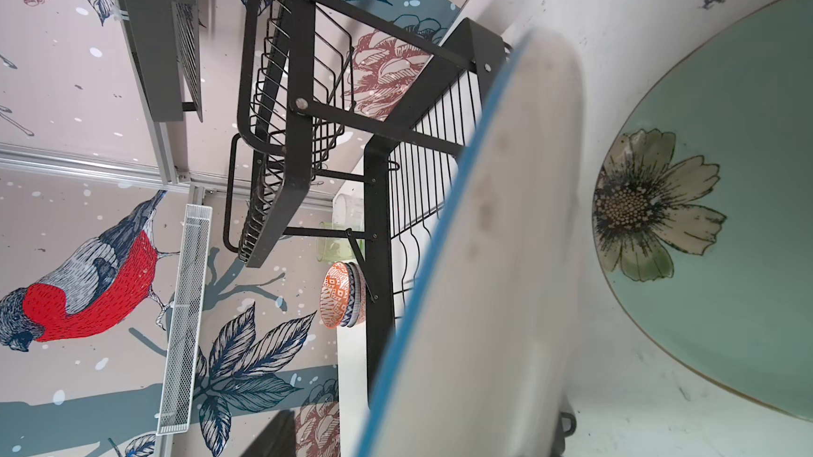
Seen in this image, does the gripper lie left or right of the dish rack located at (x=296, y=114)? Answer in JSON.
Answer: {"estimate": "right"}
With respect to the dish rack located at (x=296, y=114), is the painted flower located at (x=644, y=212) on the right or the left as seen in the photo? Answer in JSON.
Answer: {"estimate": "right"}
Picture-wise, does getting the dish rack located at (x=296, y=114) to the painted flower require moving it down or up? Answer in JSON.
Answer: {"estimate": "down"}
